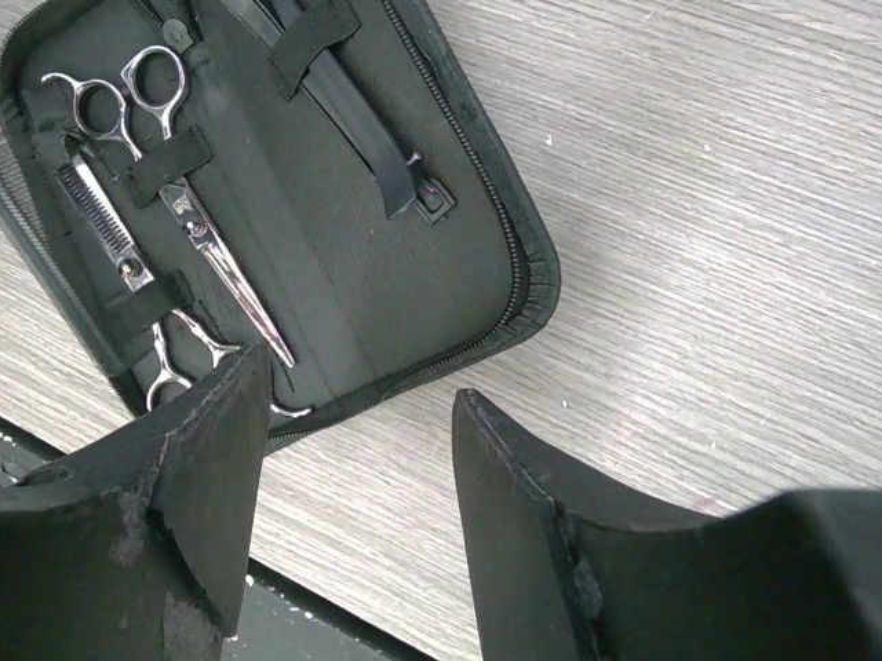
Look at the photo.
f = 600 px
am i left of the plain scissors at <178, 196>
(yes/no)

no

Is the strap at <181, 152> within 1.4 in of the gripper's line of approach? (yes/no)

no

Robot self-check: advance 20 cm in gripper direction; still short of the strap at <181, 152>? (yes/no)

no

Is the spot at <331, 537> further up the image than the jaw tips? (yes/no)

no

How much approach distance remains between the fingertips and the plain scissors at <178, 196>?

5.0 in

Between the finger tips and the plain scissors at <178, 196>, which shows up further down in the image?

the finger tips

